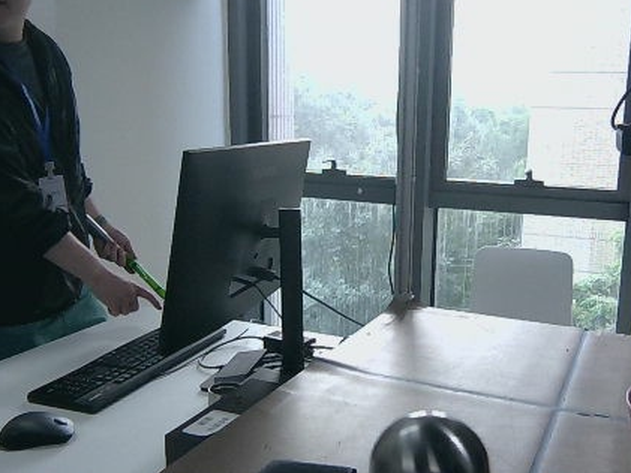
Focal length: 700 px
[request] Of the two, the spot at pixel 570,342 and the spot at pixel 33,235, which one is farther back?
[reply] the spot at pixel 33,235
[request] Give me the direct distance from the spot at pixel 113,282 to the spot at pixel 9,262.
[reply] 22 cm
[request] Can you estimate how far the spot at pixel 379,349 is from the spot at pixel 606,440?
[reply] 45 cm
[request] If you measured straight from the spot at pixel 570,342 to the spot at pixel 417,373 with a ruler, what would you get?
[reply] 34 cm
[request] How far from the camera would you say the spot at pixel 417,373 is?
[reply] 112 cm
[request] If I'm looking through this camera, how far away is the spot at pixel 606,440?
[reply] 88 cm
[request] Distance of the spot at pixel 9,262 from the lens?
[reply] 152 cm
